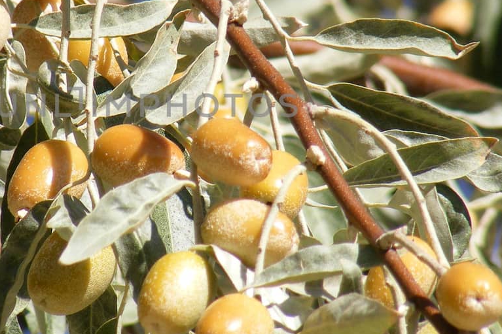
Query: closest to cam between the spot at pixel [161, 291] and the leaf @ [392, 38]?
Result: The spot at pixel [161, 291] sits closer.
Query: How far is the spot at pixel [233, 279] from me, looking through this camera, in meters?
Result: It's roughly 0.263 m from the lens.
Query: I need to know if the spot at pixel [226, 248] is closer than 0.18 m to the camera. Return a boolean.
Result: false
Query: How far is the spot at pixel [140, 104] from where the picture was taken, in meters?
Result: It's 0.286 m away.
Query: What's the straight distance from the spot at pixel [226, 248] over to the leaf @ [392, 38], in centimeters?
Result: roughly 6.3 cm
